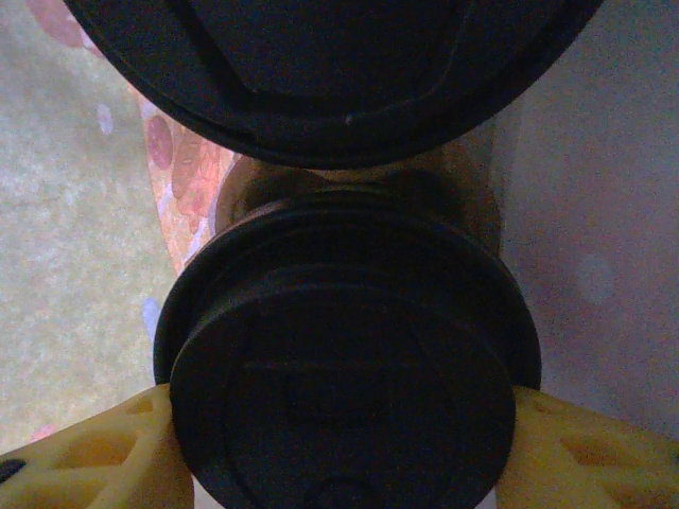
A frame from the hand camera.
1. Could you check if the spot at pixel (262, 401) is closer to the camera than 200 millimeters?
Yes.
2. If I'm looking through this camera, how far away is the spot at pixel (253, 466)? Use a full sentence.
Looking through the camera, the spot at pixel (253, 466) is about 85 millimeters away.
3. How much more distant from the viewpoint is the spot at pixel (89, 55) than the spot at pixel (412, 356)? Use a full sentence.
How much farther the spot at pixel (89, 55) is than the spot at pixel (412, 356) from the camera: 21 millimeters.
4. Taking 30 millimeters as the threshold, is the spot at pixel (65, 434) beyond it from the camera?
Yes.
5. I want to know how far the spot at pixel (221, 335) is from the camera. Use a full sentence.
The depth at the spot at pixel (221, 335) is 73 millimeters.
6. distance from camera to the spot at pixel (64, 280)? Use a full sentence.
The image puts the spot at pixel (64, 280) at a depth of 90 millimeters.
7. Measure how far the spot at pixel (65, 434) and the spot at pixel (221, 335) are from each other. Use a full sentence.
A straight line from the spot at pixel (65, 434) to the spot at pixel (221, 335) would be 32 millimeters long.
